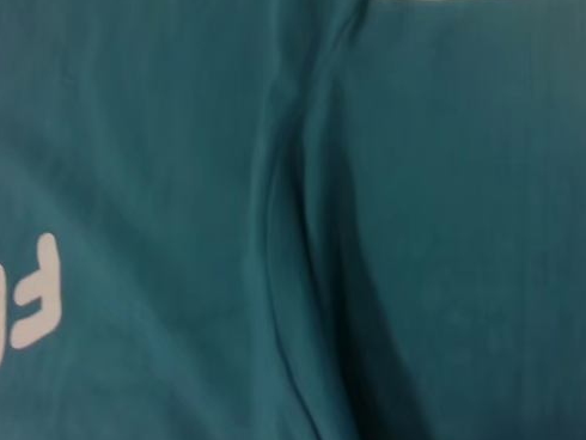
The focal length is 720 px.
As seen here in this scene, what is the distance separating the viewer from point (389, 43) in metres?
0.255

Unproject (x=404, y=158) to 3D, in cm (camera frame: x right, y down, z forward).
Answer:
(3.7, -2.1, 24.1)

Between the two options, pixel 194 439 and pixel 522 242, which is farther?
pixel 194 439

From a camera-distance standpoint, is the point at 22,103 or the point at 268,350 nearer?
the point at 268,350

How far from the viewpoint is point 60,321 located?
0.317 m

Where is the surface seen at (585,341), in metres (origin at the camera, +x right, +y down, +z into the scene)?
(0.079, 0.033, 0.197)

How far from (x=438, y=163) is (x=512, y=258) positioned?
40mm

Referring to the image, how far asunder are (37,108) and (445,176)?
226 millimetres

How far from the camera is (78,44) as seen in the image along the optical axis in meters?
0.360

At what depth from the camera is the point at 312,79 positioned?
269mm

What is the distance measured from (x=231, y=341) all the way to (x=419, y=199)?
0.085 metres

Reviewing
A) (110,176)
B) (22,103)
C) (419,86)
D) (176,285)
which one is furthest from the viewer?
(22,103)

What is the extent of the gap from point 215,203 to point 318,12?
83 mm

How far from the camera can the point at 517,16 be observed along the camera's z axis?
230mm

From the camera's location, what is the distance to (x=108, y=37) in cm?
34.8

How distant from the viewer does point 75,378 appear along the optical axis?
303 mm

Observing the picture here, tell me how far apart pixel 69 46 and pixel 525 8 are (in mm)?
229

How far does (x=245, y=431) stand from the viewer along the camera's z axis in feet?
0.814

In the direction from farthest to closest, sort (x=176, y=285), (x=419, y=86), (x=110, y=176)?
(x=110, y=176)
(x=176, y=285)
(x=419, y=86)

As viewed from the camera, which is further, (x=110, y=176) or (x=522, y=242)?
(x=110, y=176)

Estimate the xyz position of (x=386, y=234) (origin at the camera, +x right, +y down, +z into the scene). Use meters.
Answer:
(0.031, 0.005, 0.238)

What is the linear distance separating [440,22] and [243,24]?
8.9 centimetres

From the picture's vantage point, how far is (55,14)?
14.86 inches
